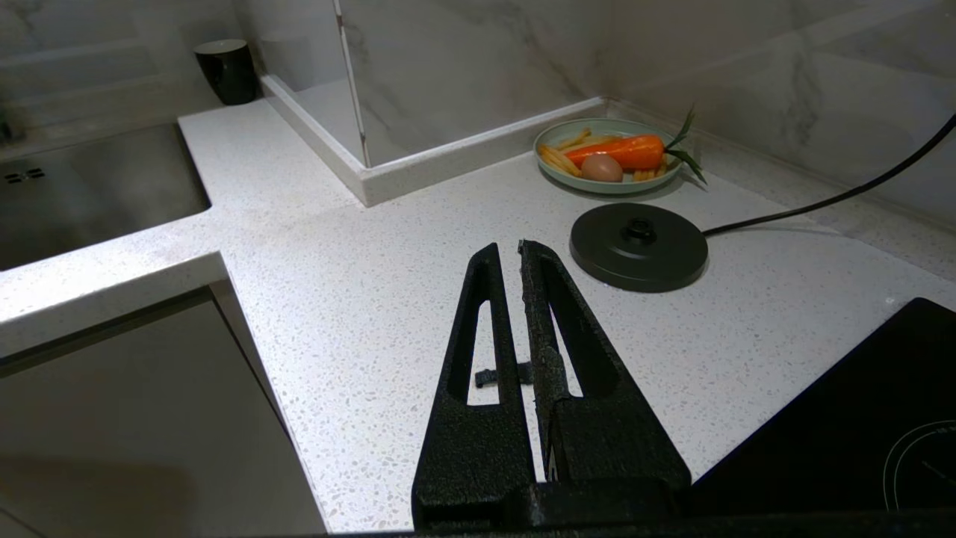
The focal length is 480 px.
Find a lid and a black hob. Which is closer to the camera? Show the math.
Lid: at (638, 245), depth: about 49.6 cm
Black hob: at (851, 450), depth: about 32.8 cm
Comparison: 32.8 < 49.6
Closer to the camera: black hob
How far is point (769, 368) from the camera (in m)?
0.389
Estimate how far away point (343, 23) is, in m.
0.494
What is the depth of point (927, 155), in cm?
46.0
